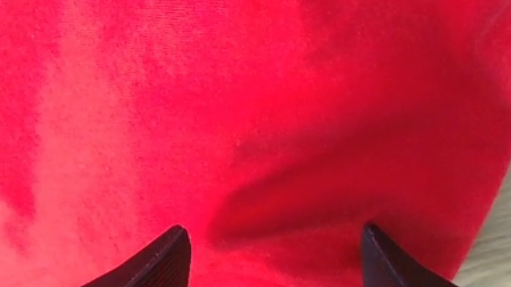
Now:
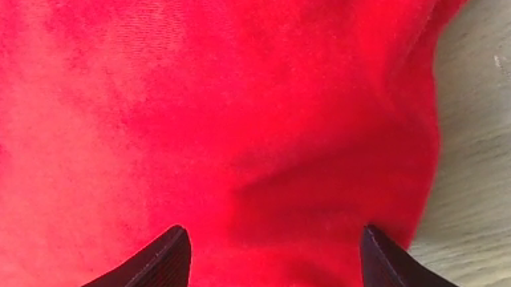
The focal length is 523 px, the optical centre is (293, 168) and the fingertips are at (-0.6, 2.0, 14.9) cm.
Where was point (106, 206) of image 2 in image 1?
[142, 194]
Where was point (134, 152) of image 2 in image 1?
[174, 132]
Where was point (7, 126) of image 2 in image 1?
[37, 109]
